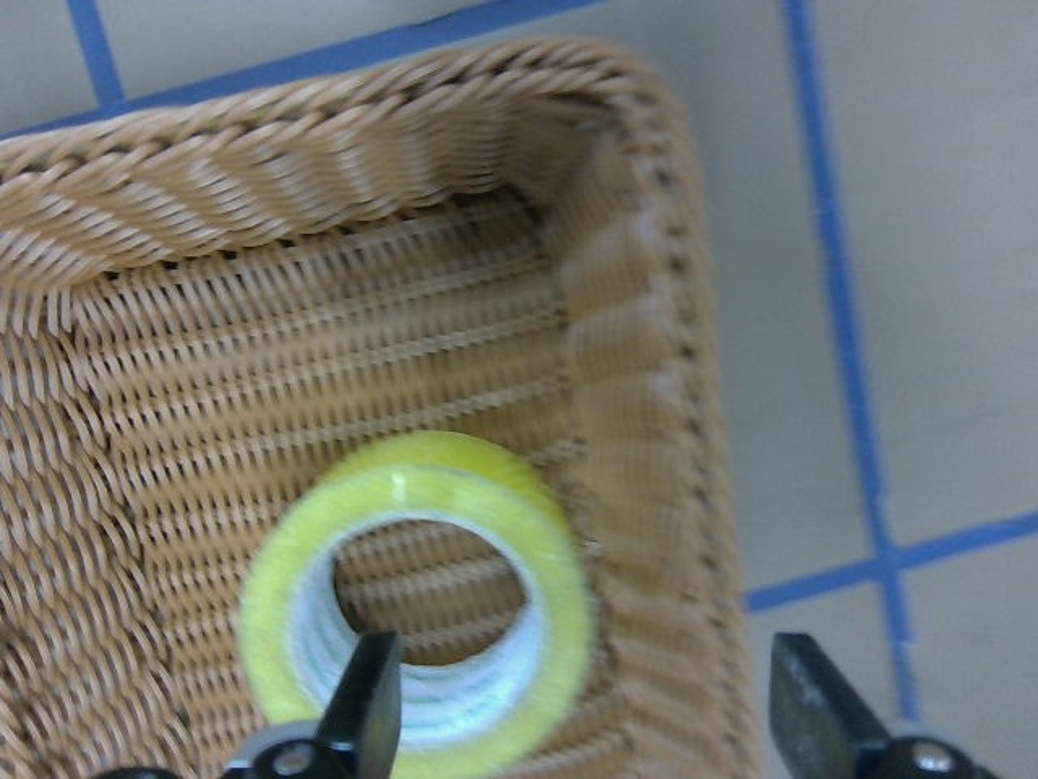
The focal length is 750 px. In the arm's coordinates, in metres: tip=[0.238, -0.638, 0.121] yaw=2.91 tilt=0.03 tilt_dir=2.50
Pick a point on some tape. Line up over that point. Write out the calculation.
Tape: pixel (477, 713)
Spot straight below the gripper: (559, 554)
Error right in the picture: about -0.027 m
Error up in the picture: about -0.060 m
Picture right, in the arm's axes = (cos(yaw), sin(yaw)) = (cos(2.91), sin(2.91)) = (-0.973, 0.230)
Picture up, in the arm's axes = (-sin(yaw), cos(yaw)) = (-0.230, -0.973)
Move = error right * picture right + error up * picture up = -0.027 * (-0.973, 0.230) + (-0.060) * (-0.230, -0.973) = (0.040, 0.052) m
New position = tip + move = (0.238, -0.638) + (0.040, 0.052) = (0.278, -0.586) m
Distance to move = sqrt(0.040^2 + 0.052^2) = 0.066 m
Lined up to begin with (within 0.02 m)? 0.066 >= 0.02, so no
